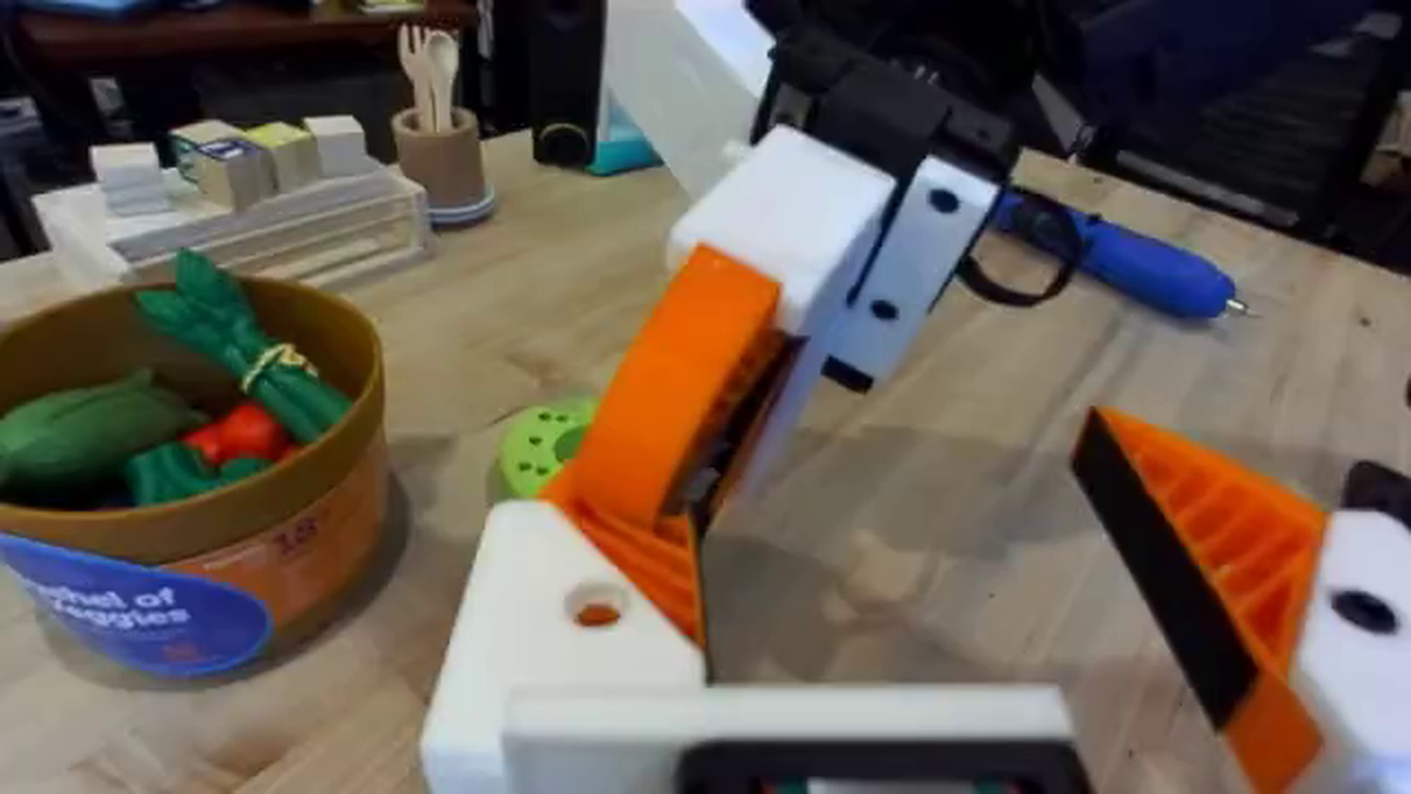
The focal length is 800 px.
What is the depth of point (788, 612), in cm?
35.3
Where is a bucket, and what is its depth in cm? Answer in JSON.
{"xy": [199, 583], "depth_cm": 25.7}
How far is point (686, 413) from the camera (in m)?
0.13
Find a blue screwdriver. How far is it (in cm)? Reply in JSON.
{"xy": [1154, 272], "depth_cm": 60.9}
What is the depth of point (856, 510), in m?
0.41
